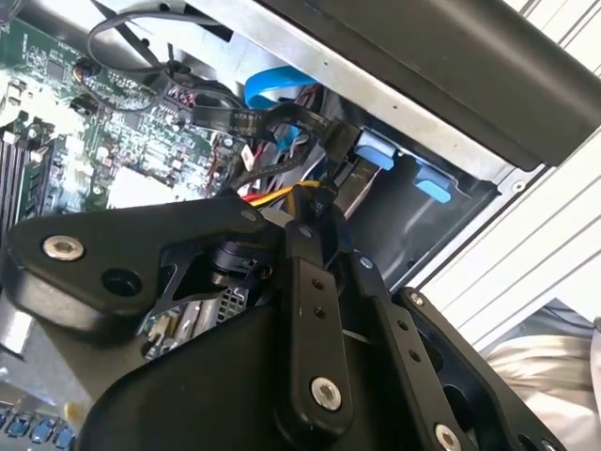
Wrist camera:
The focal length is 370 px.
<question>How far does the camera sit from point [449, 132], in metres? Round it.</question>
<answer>About 0.13 metres.</answer>
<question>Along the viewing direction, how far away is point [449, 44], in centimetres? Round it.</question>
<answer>About 12 centimetres.</answer>
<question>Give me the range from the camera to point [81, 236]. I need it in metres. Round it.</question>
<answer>About 0.07 metres.</answer>
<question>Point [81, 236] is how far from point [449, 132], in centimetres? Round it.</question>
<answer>About 12 centimetres.</answer>
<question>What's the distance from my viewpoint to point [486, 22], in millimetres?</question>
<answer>About 116 millimetres.</answer>
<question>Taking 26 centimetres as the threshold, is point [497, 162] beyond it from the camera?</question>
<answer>No.</answer>
